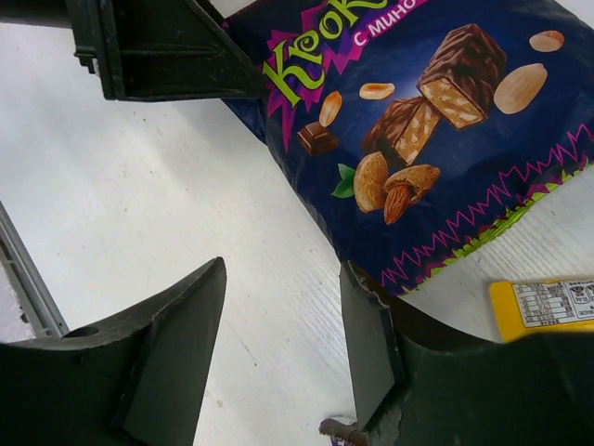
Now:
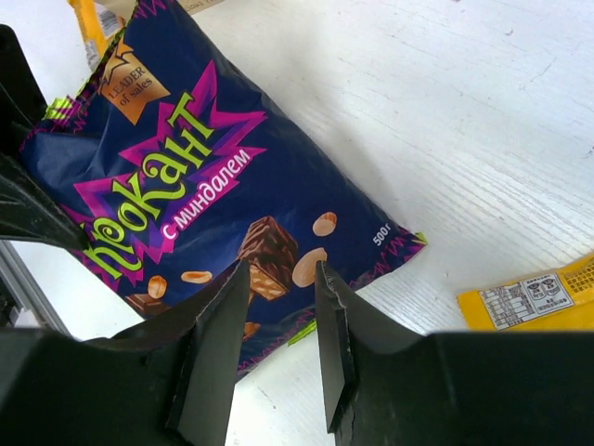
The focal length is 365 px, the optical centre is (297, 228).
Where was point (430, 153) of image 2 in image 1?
hidden
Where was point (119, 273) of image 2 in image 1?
moved
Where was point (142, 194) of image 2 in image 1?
moved
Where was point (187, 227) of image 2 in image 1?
moved
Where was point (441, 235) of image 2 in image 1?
hidden
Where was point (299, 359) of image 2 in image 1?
[293, 319]
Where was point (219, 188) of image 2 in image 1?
moved
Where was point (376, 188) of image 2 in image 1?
hidden
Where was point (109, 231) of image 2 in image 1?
moved
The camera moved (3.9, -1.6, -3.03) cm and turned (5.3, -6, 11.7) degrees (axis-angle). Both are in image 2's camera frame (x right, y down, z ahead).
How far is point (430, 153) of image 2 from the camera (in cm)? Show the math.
Same point in image 1: hidden, so can't triangulate
Depth by eye ≈ 24.3 cm
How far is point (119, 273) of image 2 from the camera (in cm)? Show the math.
Same point in image 1: it moved, so can't triangulate
Depth by eye ≈ 21.6 cm
